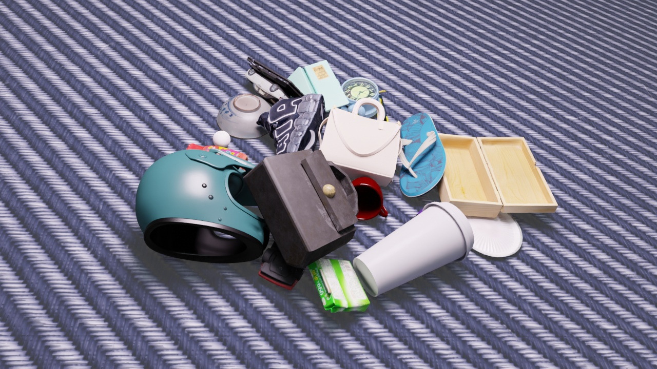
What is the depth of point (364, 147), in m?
1.04
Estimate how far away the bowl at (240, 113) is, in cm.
117.1
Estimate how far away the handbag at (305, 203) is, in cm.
87.9
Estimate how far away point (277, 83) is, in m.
1.19
